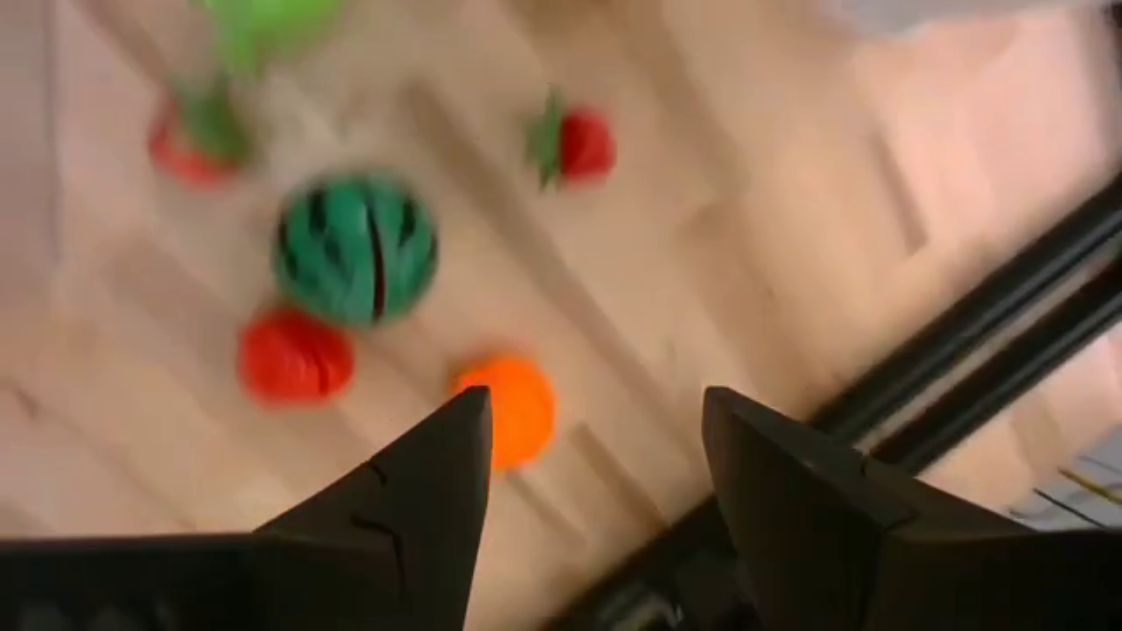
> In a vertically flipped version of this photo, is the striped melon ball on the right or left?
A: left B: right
A
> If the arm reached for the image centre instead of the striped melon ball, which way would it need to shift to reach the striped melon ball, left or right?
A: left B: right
A
